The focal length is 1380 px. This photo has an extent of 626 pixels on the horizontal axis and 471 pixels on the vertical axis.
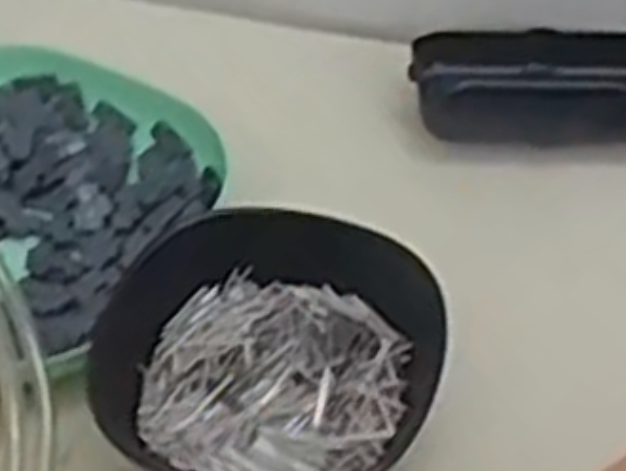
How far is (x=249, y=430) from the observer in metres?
0.443

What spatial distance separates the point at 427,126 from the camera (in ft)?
1.813

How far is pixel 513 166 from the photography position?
54.7cm

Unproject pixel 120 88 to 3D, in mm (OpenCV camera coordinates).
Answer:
(-75, -58, 549)

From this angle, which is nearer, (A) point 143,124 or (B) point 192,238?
(B) point 192,238

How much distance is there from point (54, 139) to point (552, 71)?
204 millimetres

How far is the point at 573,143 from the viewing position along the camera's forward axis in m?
0.556

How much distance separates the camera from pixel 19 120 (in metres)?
0.548

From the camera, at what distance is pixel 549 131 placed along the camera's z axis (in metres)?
0.561

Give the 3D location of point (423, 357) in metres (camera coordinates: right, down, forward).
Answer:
(0.037, 0.041, 0.458)

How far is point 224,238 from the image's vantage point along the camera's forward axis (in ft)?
1.589

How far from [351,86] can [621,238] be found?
127 mm

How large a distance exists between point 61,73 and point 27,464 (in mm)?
182

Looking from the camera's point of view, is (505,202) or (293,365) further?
(505,202)

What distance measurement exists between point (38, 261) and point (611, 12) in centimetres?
24.2

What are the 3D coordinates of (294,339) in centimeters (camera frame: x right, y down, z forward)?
(-0.6, 3.5, 46.7)

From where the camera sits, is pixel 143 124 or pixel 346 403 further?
pixel 143 124

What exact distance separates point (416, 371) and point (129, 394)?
0.094 metres

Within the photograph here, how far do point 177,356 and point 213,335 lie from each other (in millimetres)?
15

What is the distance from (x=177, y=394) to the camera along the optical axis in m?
0.456

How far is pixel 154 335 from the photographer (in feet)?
1.519
